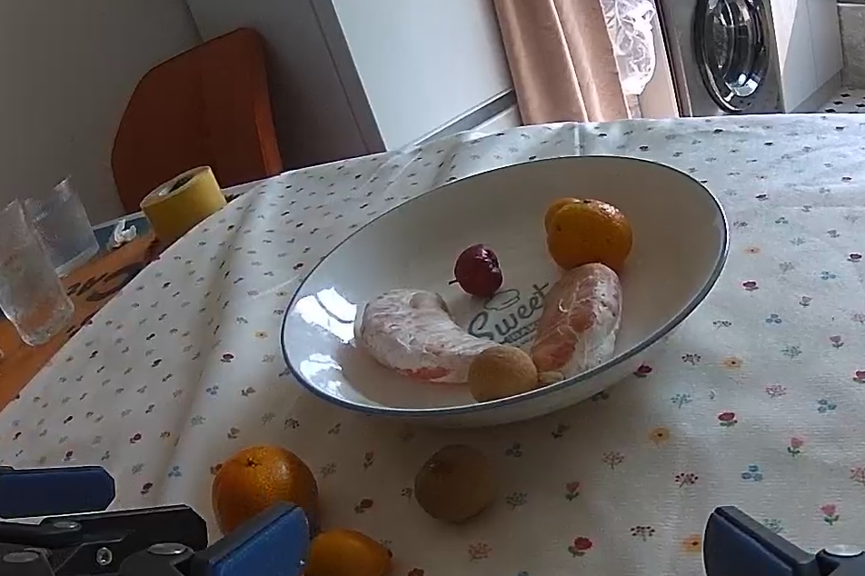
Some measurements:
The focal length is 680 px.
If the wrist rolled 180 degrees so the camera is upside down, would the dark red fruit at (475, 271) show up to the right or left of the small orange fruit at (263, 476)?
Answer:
Left.
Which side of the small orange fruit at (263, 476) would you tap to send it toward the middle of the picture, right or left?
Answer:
Left.
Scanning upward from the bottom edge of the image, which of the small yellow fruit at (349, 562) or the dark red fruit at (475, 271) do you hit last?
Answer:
The dark red fruit.
